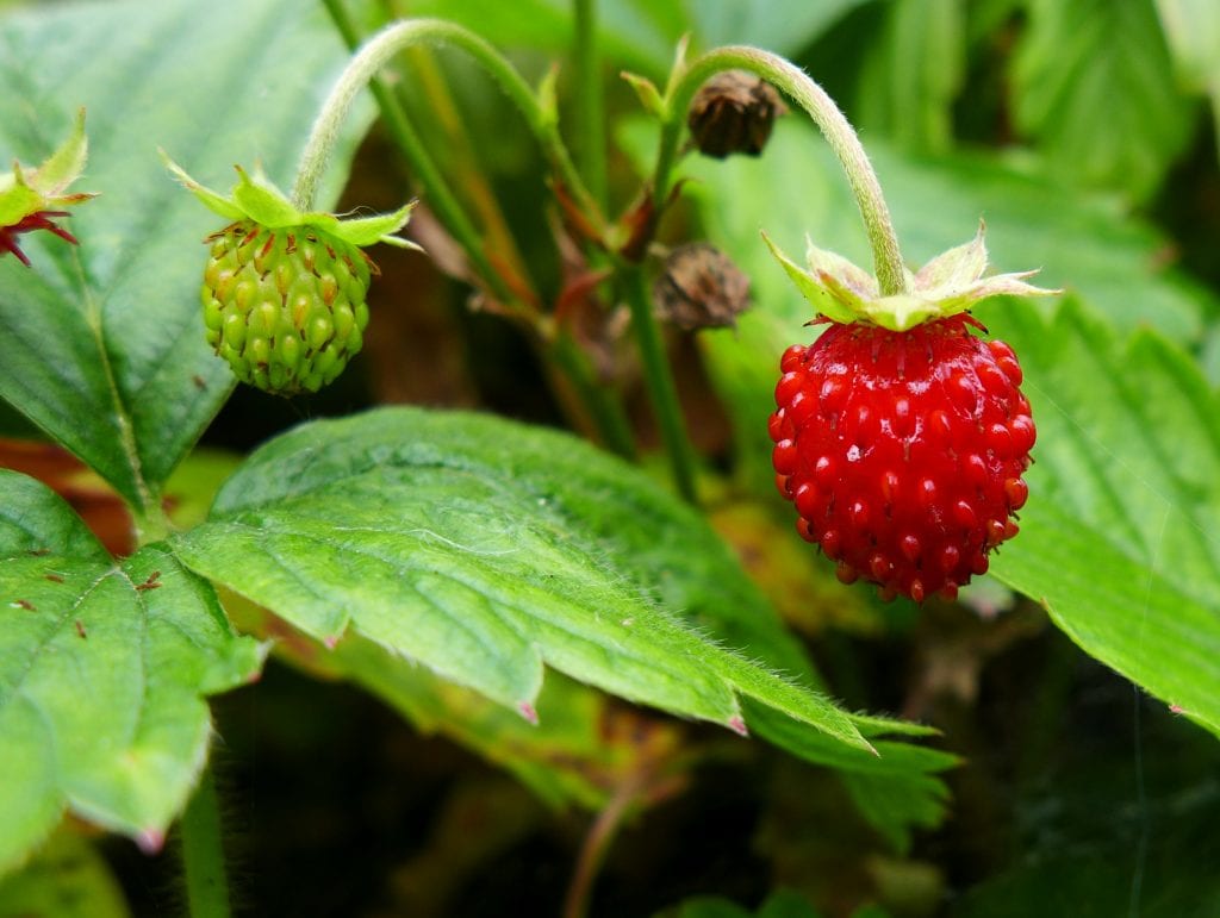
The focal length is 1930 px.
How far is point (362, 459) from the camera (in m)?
0.099
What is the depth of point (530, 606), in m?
0.083
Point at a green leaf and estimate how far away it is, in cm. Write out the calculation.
Location: (492, 560)
Edge pixels: (229, 487), (863, 741)
Apparent size = √((863 − 229)² + (741 − 487)²) = 683 px
Real size ≈ 3.2 cm
Distance = focal length × real size ÷ apparent size = 1930 × 3.2 ÷ 683 = 9.0 cm
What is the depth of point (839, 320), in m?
0.089
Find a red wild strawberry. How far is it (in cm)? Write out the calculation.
Location: (903, 425)
Edge pixels: (910, 275), (910, 598)
Apparent size = 598 − 275 = 323 px
Real size ≈ 1.4 cm
Distance = focal length × real size ÷ apparent size = 1930 × 1.4 ÷ 323 = 8.4 cm
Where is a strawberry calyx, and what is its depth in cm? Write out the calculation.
Location: (919, 295)
Edge pixels: (797, 286), (1060, 291)
Apparent size = √((1060 − 797)² + (291 − 286)²) = 263 px
Real size ≈ 1.2 cm
Distance = focal length × real size ÷ apparent size = 1930 × 1.2 ÷ 263 = 8.8 cm
